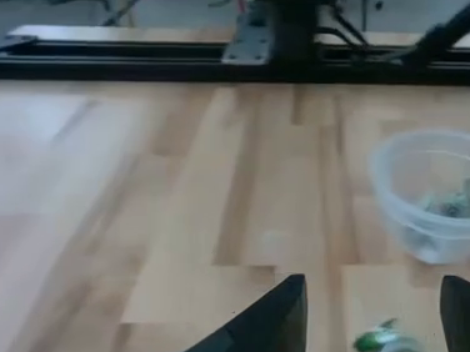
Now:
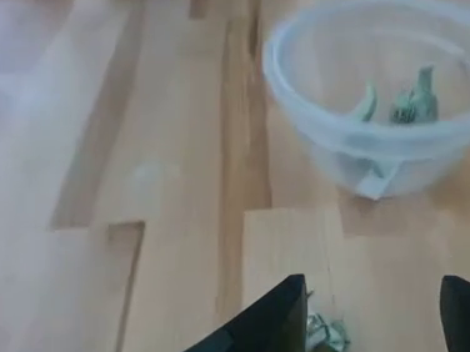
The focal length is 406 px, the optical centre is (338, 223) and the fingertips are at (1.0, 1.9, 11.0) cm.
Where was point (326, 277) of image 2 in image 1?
[399, 313]
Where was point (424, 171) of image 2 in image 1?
[465, 249]
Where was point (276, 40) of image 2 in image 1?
[377, 157]
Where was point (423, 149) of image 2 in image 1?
[466, 233]
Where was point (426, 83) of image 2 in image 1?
[468, 188]
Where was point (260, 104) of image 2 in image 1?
[347, 191]
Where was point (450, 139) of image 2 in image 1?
out of view
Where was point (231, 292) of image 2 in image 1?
[338, 322]
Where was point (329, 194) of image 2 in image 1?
[399, 258]
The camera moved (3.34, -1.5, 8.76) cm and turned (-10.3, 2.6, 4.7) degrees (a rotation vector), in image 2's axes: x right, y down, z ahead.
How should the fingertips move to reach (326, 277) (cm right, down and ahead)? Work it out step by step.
Match in image 1: (399, 313)
Lens distortion: small
With the camera's turn undone = (399, 313) rotated by (10.3, -2.6, -4.7) degrees = (383, 234)
Disparity in x = 383 - 326 = 57 px
Pixels from centre = 383 - 338 = 45 px
Depth = (focal length × move right - pixels from centre × move ahead) / disparity = (406 × 3.34 - 45 × 8.76) / 57 = (1356.04 - 394.2) / 57 = 961.84 / 57 = 16.9 cm
Right of the camera = (x - centre x) × depth / focal length = (326 - 338) × 16.9 / 406 = -0.5 cm
Down from the camera = (y - centre y) × depth / focal length = (277 - 223) × 16.9 / 406 = 2.2 cm
Offset = (right, down, depth) - fingertips = (-0.5, 2.2, 16.9) - (1.0, 1.9, 11.0) = (-1.5, 0.3, 5.9) cm
Would closing now pinch that exact spot? no
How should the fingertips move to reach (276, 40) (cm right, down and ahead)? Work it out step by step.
Match in image 1: (377, 157)
Lens distortion: small
With the camera's turn undone = (377, 157) rotated by (10.3, -2.6, -4.7) degrees = (351, 77)
Disparity in x = 351 - 276 = 75 px
Pixels from centre = 351 - 338 = 13 px
Depth = (focal length × move right - pixels from centre × move ahead) / disparity = (406 × 3.34 - 13 × 8.76) / 75 = (1356.04 - 113.88) / 75 = 1242.16 / 75 = 16.6 cm
Right of the camera = (x - centre x) × depth / focal length = (276 - 338) × 16.6 / 406 = -2.5 cm
Down from the camera = (y - centre y) × depth / focal length = (40 - 223) × 16.6 / 406 = -7.5 cm
Offset = (right, down, depth) - fingertips = (-2.5, -7.5, 16.6) - (1.0, 1.9, 11.0) = (-3.5, -9.4, 5.6) cm
Would closing now pinch that exact spot? no
